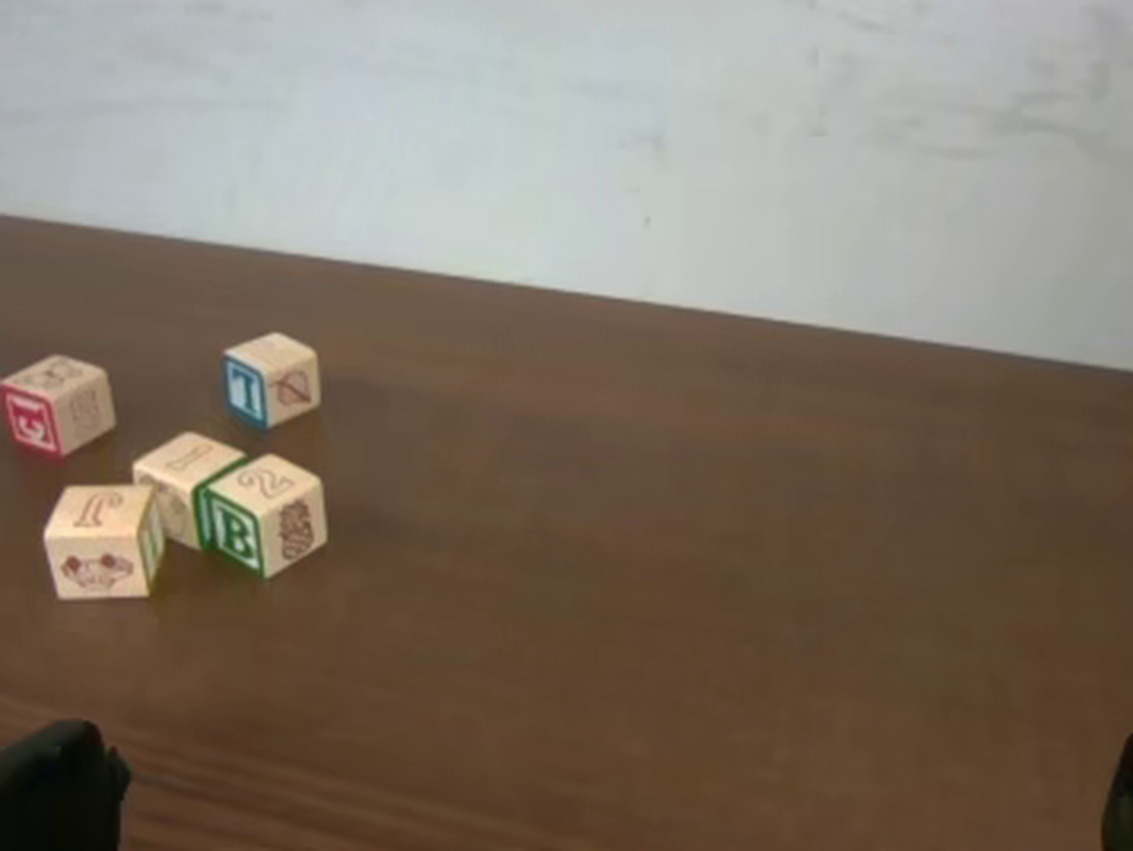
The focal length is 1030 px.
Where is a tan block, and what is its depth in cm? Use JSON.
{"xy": [103, 531], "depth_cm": 35.3}
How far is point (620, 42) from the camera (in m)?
0.569
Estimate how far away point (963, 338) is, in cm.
61.5
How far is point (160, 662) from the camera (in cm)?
34.2
